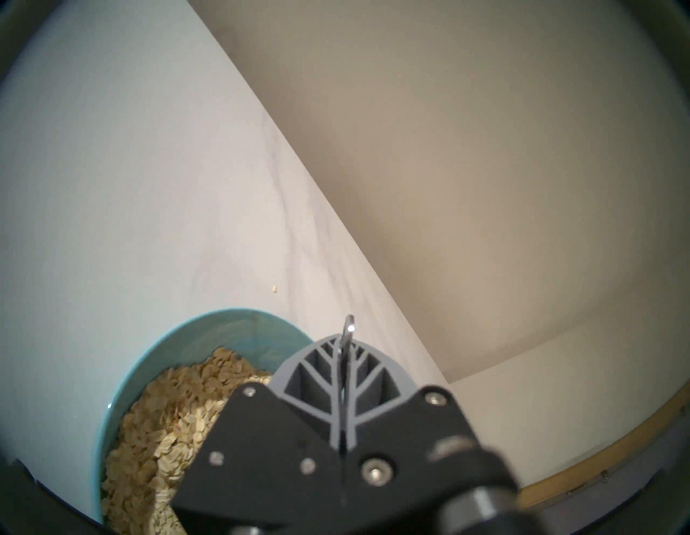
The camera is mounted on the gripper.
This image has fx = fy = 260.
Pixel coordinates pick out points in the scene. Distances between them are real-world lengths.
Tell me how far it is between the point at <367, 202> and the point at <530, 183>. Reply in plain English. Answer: Just about 0.565 metres.
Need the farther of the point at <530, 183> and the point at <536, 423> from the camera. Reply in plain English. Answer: The point at <536, 423> is farther.
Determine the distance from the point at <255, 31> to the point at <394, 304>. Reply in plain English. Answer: About 0.941 metres apart.
